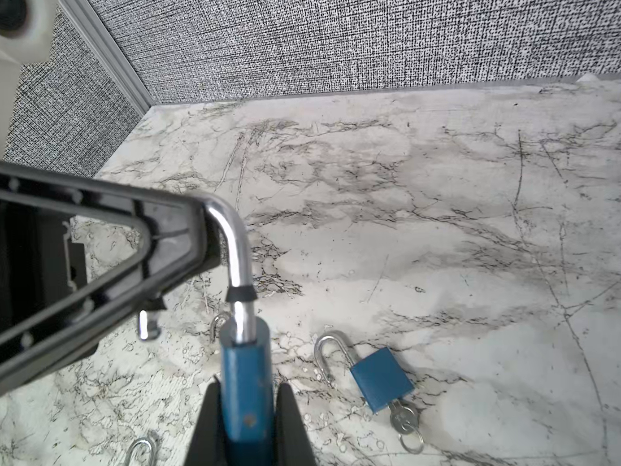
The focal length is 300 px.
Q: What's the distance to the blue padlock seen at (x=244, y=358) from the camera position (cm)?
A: 6.9 centimeters.
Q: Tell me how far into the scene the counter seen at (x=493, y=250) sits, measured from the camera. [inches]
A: 12.2 inches.
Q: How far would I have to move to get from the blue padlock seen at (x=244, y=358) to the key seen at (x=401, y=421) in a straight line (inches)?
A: 8.8 inches.
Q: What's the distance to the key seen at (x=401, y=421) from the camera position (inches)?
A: 9.7 inches.
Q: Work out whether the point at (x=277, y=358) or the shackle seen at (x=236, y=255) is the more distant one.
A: The point at (x=277, y=358).
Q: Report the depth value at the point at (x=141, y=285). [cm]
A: 6.7 centimeters.
